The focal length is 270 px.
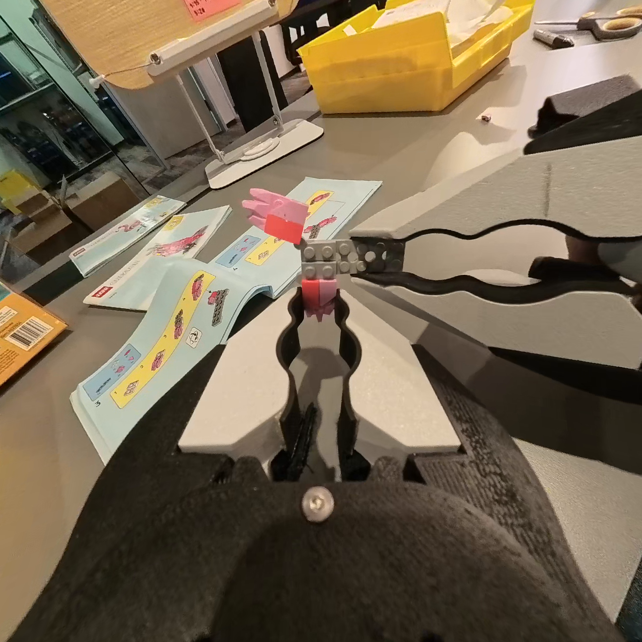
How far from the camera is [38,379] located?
0.29m

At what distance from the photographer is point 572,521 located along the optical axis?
11.5 cm

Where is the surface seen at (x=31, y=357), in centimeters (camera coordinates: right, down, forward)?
(-32.4, 4.1, 30.2)

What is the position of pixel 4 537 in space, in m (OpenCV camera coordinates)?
(-0.223, 0.152, 0.190)

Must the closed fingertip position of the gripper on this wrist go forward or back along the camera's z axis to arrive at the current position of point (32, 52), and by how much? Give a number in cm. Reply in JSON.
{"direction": "forward", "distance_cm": 383.3}

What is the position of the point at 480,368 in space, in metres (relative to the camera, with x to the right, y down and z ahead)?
(0.096, 0.029, 0.163)

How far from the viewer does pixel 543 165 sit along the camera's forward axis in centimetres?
7.8

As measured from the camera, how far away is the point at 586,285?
8.5 centimetres

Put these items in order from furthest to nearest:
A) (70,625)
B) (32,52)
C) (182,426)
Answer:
(32,52)
(182,426)
(70,625)

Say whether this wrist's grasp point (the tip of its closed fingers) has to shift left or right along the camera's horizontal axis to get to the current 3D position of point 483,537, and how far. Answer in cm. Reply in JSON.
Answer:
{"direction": "right", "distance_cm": 2.8}

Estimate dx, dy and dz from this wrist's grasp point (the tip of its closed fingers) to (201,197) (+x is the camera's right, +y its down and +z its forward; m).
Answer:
(-0.211, -0.202, 0.322)

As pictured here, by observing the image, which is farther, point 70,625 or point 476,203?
point 476,203

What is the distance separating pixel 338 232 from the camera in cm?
28.8

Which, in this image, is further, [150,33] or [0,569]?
[150,33]

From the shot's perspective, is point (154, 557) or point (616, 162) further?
point (616, 162)

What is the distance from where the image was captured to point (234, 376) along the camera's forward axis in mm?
83

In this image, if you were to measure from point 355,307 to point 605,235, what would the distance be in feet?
0.26

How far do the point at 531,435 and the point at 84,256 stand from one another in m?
0.61

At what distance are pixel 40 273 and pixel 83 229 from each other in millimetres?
2513

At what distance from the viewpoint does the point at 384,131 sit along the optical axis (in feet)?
1.33

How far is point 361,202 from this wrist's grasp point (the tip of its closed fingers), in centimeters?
20.3

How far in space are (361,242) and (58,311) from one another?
455 millimetres

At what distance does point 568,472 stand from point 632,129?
13.5cm

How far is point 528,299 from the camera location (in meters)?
0.09

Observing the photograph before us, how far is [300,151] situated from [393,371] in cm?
48.6

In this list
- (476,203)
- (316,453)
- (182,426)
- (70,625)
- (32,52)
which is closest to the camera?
(70,625)

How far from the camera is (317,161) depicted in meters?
0.41
